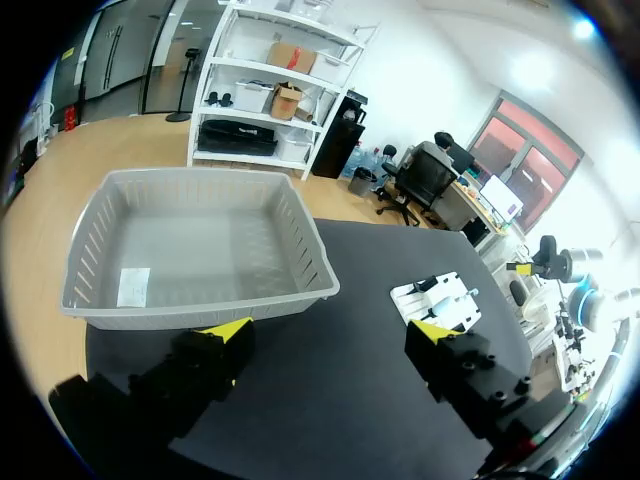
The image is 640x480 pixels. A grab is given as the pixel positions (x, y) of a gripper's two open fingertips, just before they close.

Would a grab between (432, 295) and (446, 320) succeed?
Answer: Yes

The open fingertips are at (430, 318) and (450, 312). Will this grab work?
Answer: No

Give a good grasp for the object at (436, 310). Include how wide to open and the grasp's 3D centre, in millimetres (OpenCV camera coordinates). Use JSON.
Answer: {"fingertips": [[431, 300], [442, 318]], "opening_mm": 42, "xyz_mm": [203, 123, 347]}

